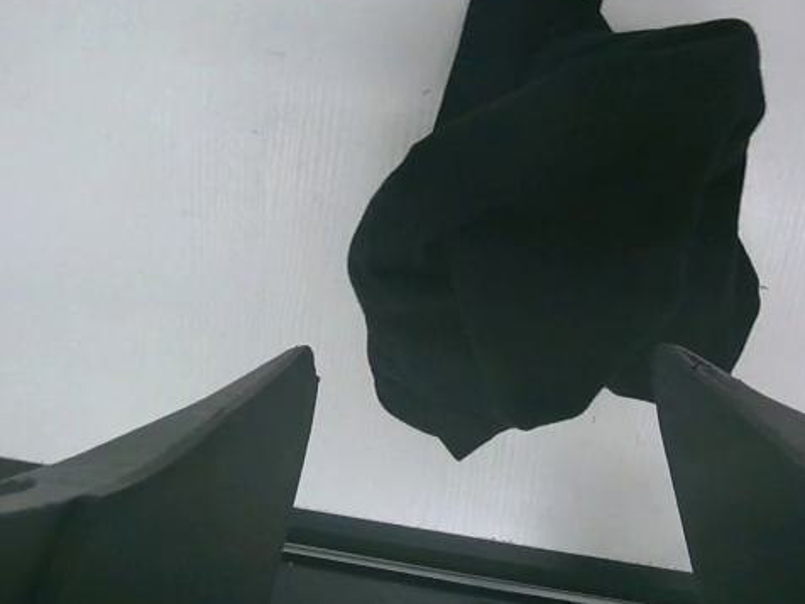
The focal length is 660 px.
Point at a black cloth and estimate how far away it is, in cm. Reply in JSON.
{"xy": [552, 236], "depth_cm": 25.3}
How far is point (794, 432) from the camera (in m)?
0.096
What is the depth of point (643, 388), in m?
0.316
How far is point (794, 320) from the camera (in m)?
0.367
